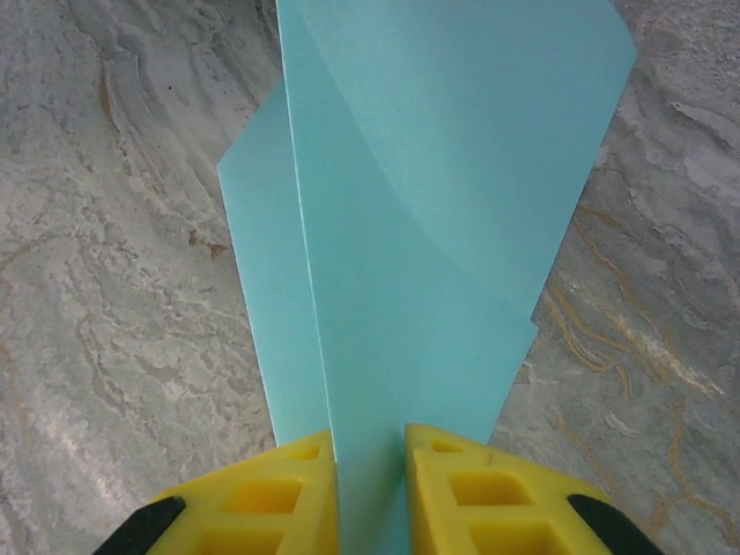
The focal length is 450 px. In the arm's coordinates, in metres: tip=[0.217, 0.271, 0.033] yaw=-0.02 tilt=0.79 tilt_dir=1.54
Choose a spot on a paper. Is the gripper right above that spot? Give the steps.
Paper: pixel (439, 208)
Where the gripper would land: (376, 448)
Error right in the image ≈ 0.019 m
Error up in the image ≈ 0.061 m
Image right, in the arm's axes = (cos(yaw), sin(yaw)) = (cos(-0.02), sin(-0.02)) = (1.000, -0.020)
Image up, in the arm's axes = (-sin(yaw), cos(yaw)) = (0.020, 1.000)
Move = error right × image right + error up × image up = 0.019 × (1.000, -0.020) + 0.061 × (0.020, 1.000) = (0.020, 0.061) m
Goal = tip + move = (0.217, 0.271) + (0.020, 0.061) = (0.237, 0.332) m
Distance to move = √(0.020² + 0.061²) = 0.064 m
Lined up (within 0.02 m)? 0.064 ≥ 0.02, so no
